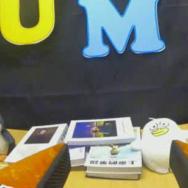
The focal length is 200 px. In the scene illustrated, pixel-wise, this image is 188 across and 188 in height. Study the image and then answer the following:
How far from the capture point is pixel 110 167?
1.774ft

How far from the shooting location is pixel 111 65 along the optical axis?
0.875 metres

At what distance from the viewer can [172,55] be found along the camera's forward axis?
2.682 ft

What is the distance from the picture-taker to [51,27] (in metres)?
0.846

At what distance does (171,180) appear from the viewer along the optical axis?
0.513 m

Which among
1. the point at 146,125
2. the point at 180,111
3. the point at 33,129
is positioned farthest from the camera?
the point at 180,111

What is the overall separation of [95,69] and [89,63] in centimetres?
3.8

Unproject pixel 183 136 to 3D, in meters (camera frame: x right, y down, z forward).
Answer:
(0.263, 0.154, 0.548)

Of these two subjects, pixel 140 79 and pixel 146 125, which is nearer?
pixel 146 125

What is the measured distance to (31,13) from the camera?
32.76 inches

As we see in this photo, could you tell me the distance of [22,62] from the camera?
920mm

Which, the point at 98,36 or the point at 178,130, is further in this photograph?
the point at 98,36

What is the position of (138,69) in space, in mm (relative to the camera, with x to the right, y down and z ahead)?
(196, -121, 867)

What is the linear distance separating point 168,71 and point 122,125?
365mm

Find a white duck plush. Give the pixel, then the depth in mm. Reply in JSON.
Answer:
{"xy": [159, 141], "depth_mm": 555}

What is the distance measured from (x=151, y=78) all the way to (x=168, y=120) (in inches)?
12.91

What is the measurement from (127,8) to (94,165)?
703 mm

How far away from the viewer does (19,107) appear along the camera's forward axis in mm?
1007
